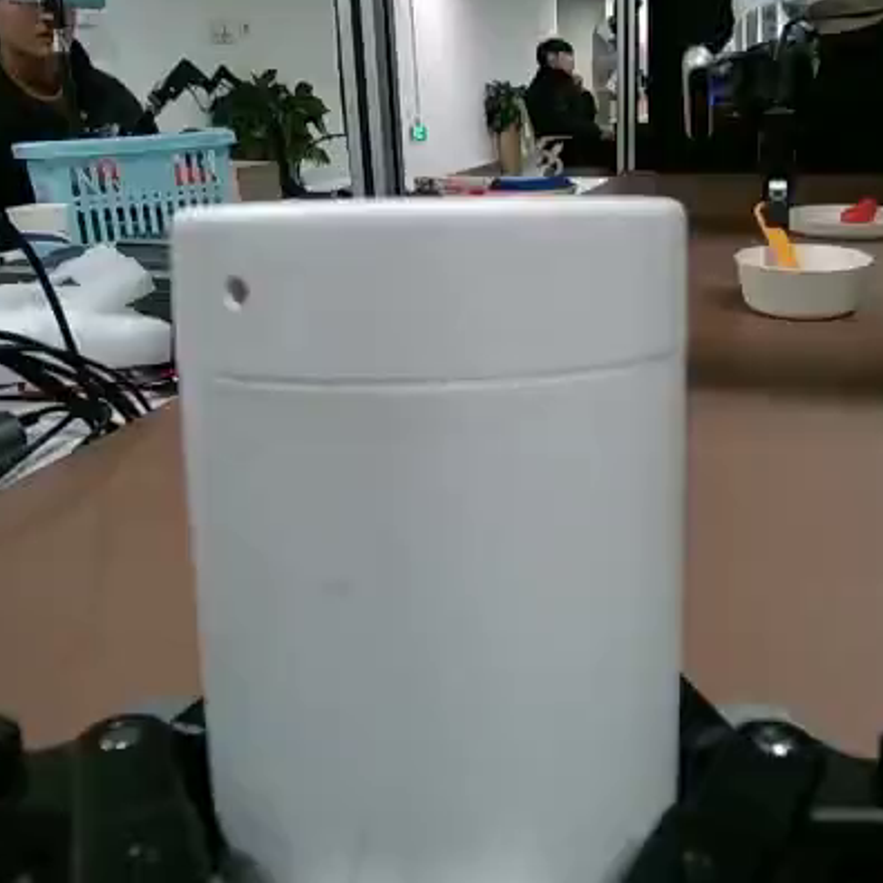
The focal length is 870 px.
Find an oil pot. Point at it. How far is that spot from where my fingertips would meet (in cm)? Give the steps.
Where the fingertips would meet: pixel (476, 640), depth ≈ 15.6 cm
Oil pot: pixel (430, 481), depth ≈ 8.3 cm
Forward = object depth - fingertip depth = 8.3 - 15.6 = -7.3 cm
Right of the fingertips ≈ -0.1 cm
Down from the fingertips ≈ -3.9 cm
Straight-line distance = sqrt(forward^2 + right^2 + down^2) = sqrt((-7.3)^2 + (-0.1)^2 + (-3.9)^2) = 8.3 cm
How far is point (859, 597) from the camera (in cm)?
35.1
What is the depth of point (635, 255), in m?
0.087
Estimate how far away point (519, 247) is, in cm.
8.1
